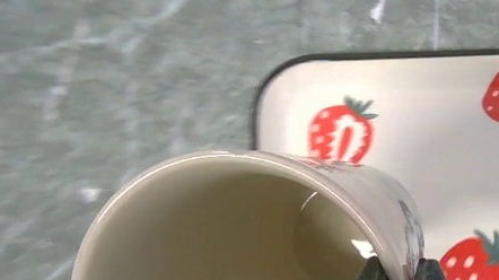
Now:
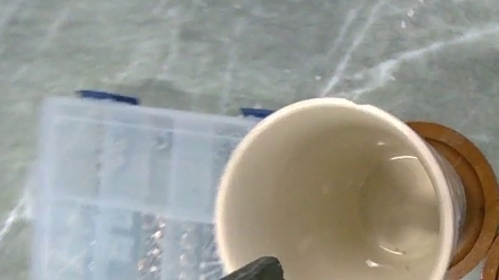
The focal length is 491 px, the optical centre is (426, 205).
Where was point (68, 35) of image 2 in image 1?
out of view
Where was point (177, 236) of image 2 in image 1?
out of view
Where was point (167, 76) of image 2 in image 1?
out of view
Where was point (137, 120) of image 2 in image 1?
out of view
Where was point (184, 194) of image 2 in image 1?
out of view
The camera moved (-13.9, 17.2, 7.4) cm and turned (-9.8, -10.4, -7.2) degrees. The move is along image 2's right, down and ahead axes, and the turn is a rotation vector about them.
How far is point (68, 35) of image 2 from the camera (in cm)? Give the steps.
Match in image 1: out of view, so can't triangulate
Estimated depth ≈ 36.6 cm
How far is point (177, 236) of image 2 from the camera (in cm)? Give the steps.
Match in image 1: out of view, so can't triangulate
Estimated depth ≈ 34.0 cm
